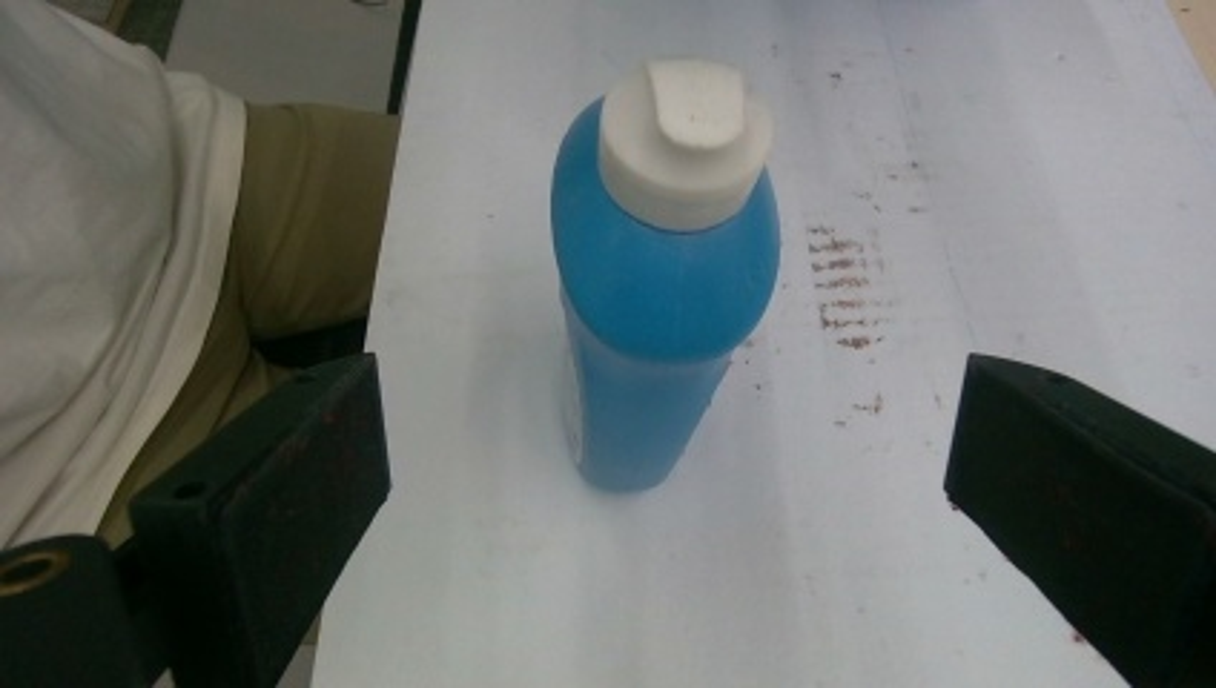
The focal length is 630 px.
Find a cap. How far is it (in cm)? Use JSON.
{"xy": [686, 130], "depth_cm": 10.4}
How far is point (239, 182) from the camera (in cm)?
41.7
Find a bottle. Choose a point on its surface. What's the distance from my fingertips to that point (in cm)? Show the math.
Where the fingertips would meet: at (656, 380), depth ≈ 11.2 cm
Bottle: at (663, 204), depth ≈ 11.6 cm
Ahead = object depth − fingertip depth = 11.6 − 11.2 = 0.4 cm
Right of the fingertips ≈ 0.2 cm
Down from the fingertips ≈ -3.2 cm
Straight-line distance = √(ahead² + right² + down²) = √(0.4² + 0.2² + (-3.2)²) = 3.2 cm
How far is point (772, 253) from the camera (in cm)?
13.8
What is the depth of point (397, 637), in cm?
25.0
